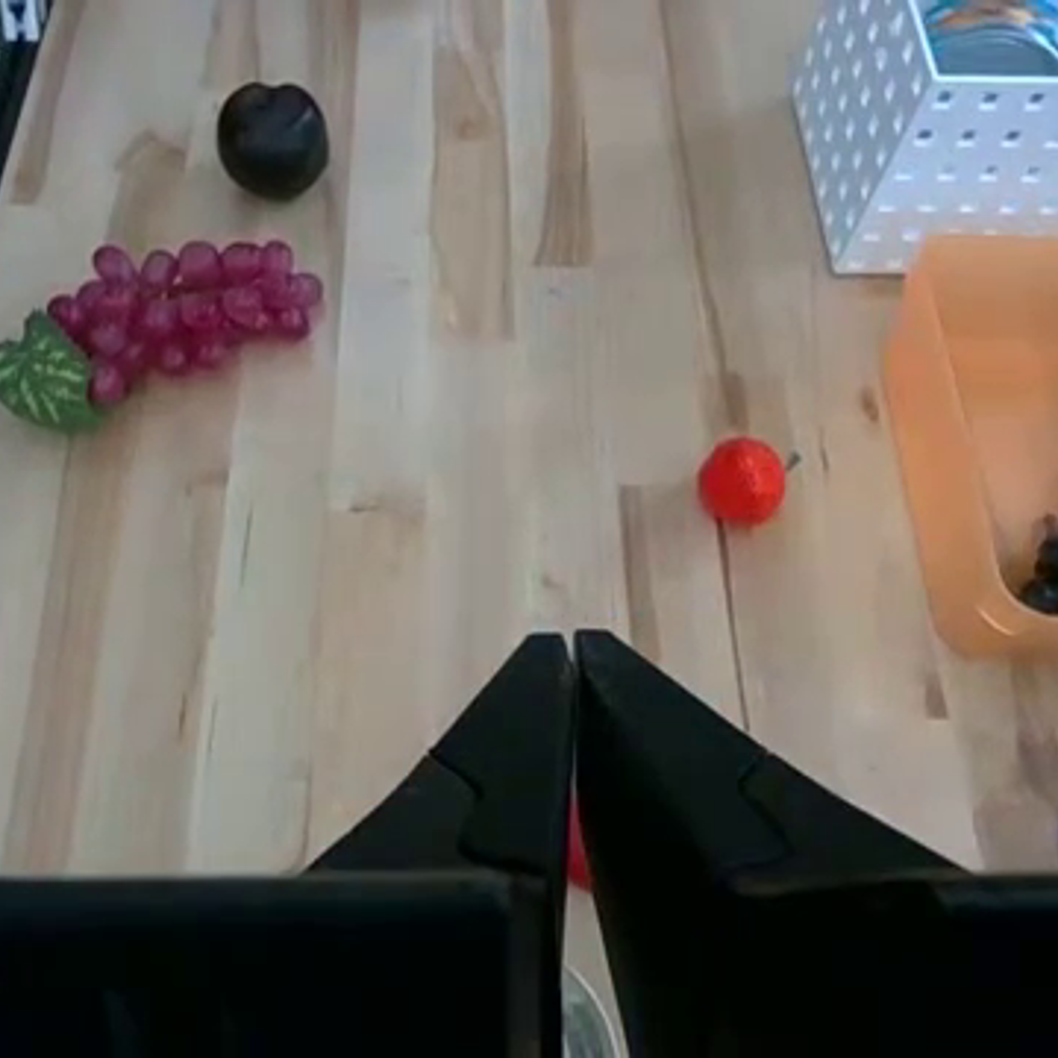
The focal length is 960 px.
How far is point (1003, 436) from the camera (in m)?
0.458
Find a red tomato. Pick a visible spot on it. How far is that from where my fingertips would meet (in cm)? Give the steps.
Where the fingertips would meet: at (590, 686), depth ≈ 10.9 cm
Red tomato: at (742, 474), depth ≈ 40.7 cm
Ahead = object depth - fingertip depth = 40.7 - 10.9 = 29.8 cm
Right of the fingertips ≈ 9.3 cm
Down from the fingertips ≈ -3.9 cm
Total distance = √(ahead² + right² + down²) = √(29.8² + 9.3² + (-3.9)²) = 31.5 cm
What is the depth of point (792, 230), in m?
0.514
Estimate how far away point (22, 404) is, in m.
0.418
